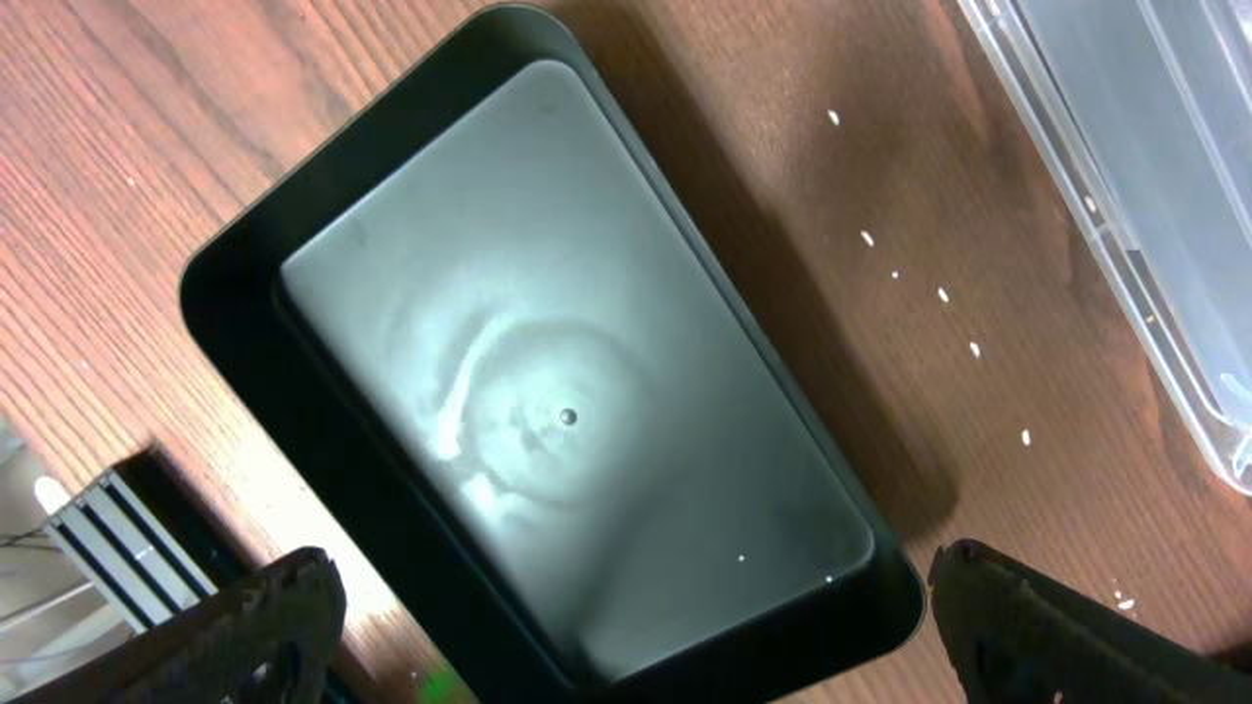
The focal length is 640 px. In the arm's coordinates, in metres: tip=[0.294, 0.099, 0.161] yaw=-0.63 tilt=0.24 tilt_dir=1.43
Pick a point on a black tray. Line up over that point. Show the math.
Black tray: at (288, 345)
Spot straight below the gripper: (677, 337)
Gap right in the image ≈ -0.172 m
Gap up in the image ≈ -0.009 m
Image right, in the arm's axes = (cos(yaw), sin(yaw)) = (cos(-0.63), sin(-0.63)) = (0.808, -0.589)
Image up, in the arm's axes = (-sin(yaw), cos(yaw)) = (0.589, 0.808)
Move = gap right · image right + gap up · image up = -0.172 · (0.808, -0.589) + (-0.009) · (0.589, 0.808) = (-0.144, 0.094) m
Target = tip + move = (0.294, 0.099) + (-0.144, 0.094) = (0.150, 0.193) m
Length of the move = √((-0.144)² + 0.094²) = 0.172 m
Lined up to begin with (within 0.02 m)? 0.172 ≥ 0.02, so no
